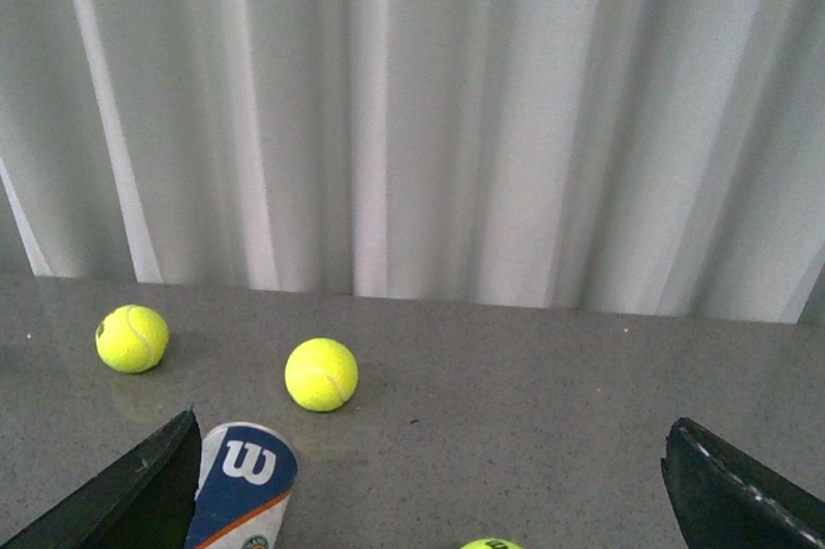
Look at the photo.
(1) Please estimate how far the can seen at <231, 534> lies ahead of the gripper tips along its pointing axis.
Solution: 5.8 in.
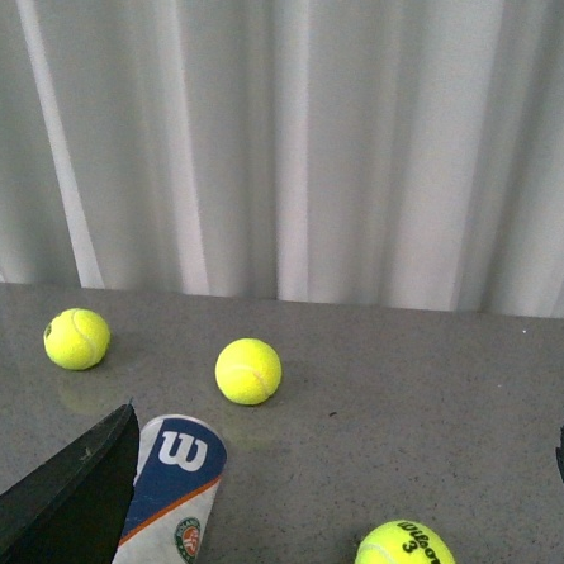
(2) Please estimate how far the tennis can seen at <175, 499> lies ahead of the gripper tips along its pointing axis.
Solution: 6.3 in.
